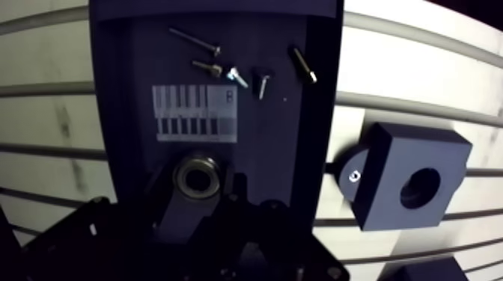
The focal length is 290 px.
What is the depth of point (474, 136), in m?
0.182
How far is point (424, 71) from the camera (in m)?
0.160
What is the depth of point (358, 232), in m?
0.222
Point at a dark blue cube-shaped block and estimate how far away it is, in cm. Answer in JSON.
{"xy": [415, 170], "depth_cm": 16.6}
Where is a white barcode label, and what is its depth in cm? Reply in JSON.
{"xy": [194, 107], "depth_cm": 16.6}
